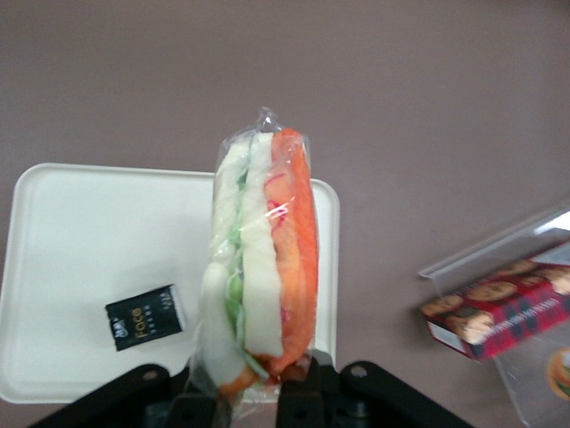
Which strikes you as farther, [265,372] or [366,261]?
[366,261]

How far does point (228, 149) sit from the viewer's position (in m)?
0.135

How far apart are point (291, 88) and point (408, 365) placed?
1.262ft

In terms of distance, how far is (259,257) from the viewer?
10.5cm

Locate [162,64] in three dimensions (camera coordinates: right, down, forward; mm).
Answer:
(-163, -193, 439)

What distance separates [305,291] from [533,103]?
0.540m

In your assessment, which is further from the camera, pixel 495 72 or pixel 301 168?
pixel 495 72

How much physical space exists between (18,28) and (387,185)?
508 millimetres

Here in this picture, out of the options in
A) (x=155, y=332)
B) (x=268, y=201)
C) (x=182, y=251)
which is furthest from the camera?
(x=182, y=251)

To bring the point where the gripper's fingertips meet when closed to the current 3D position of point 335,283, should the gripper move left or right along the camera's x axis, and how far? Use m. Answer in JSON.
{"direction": "right", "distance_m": 0.068}

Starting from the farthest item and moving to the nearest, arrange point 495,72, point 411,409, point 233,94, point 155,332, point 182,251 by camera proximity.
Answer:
point 495,72, point 233,94, point 182,251, point 155,332, point 411,409

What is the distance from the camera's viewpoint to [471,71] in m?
0.480

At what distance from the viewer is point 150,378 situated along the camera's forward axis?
10.1 centimetres

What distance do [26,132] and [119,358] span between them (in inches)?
11.65

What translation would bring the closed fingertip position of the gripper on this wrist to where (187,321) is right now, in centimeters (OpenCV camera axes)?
(-11.1, 7.4, 25.3)

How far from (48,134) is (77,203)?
0.095 metres

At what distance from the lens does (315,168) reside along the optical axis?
443 millimetres

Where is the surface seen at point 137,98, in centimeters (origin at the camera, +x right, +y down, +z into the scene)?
(-19.1, -14.7, 43.1)

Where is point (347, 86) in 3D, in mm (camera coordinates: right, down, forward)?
(79, -173, 460)

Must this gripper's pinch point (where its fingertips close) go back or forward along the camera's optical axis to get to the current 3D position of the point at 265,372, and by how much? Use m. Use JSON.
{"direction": "back", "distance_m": 0.054}

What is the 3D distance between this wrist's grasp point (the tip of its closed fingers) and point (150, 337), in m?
0.274

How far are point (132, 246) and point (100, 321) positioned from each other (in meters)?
0.094

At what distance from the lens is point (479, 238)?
454mm

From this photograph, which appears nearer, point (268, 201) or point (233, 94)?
point (268, 201)

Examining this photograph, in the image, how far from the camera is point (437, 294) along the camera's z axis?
440mm

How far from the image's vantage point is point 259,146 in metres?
0.131

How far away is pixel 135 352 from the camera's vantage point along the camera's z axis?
39.9 centimetres
